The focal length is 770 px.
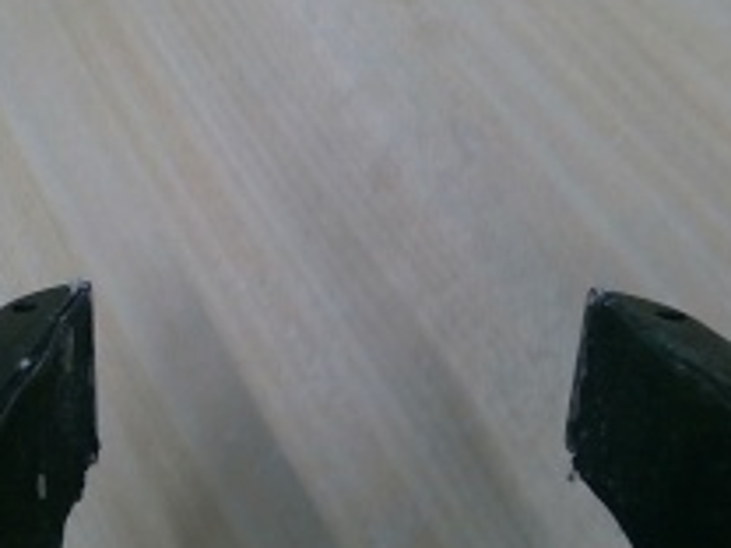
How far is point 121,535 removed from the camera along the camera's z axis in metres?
0.117

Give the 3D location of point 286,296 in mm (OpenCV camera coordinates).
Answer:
(-14, 4, 132)

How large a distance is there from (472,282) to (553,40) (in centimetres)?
5.2

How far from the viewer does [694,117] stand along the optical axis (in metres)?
0.152

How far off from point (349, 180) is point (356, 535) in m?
0.061

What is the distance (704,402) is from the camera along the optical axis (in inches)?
3.02

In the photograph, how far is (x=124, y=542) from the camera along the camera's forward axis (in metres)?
0.117

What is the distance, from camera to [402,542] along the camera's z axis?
0.402 feet

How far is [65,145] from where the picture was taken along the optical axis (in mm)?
135

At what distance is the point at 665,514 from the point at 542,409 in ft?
0.168

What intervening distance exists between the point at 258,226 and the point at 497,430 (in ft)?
0.174

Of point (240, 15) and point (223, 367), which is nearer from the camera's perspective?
point (223, 367)

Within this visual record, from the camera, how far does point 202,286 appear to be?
130mm

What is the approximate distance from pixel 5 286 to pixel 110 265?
0.019m

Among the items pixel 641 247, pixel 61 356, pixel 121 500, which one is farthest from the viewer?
pixel 641 247

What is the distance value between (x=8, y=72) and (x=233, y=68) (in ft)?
0.142

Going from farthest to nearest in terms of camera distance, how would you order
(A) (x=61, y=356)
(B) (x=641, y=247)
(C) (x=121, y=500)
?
1. (B) (x=641, y=247)
2. (C) (x=121, y=500)
3. (A) (x=61, y=356)

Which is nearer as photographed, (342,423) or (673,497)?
(673,497)

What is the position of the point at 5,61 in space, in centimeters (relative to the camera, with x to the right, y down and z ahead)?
(-6.9, -4.1, 13.9)

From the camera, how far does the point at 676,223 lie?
145 millimetres

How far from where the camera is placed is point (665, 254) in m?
0.143

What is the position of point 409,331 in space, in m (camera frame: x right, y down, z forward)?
(0.007, 0.010, 0.133)
